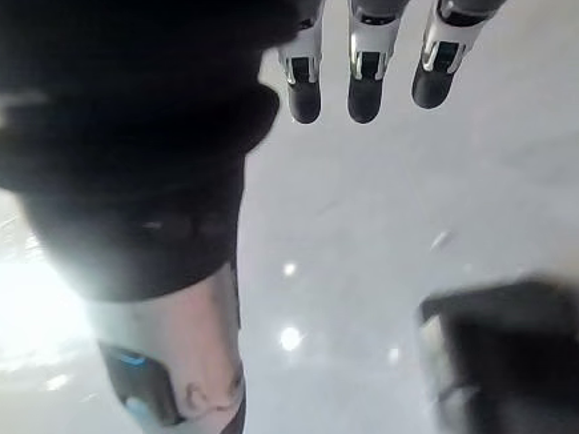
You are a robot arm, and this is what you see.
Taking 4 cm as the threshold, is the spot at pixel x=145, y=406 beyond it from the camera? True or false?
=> True
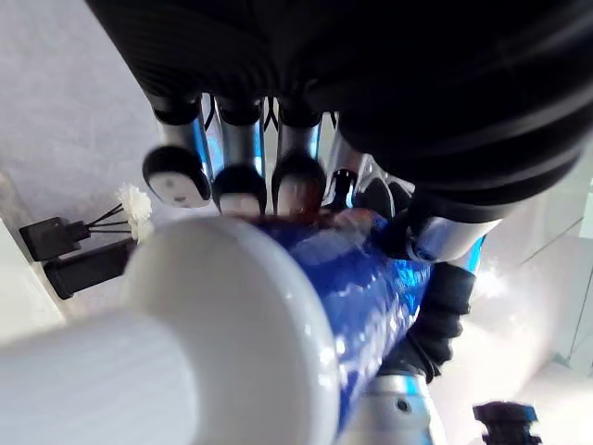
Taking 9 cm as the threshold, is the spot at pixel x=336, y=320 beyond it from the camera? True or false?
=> False
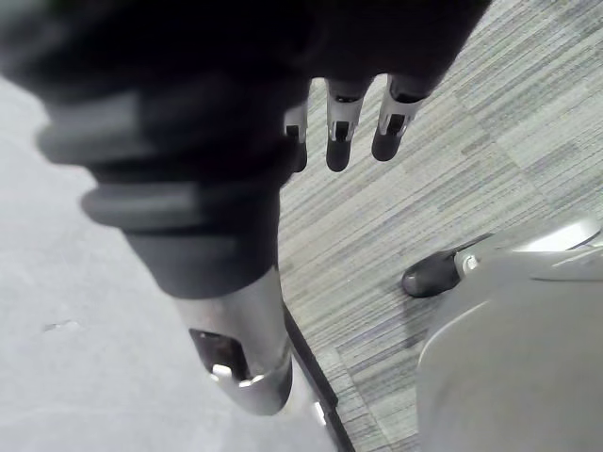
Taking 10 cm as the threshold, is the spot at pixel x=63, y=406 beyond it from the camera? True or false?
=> True
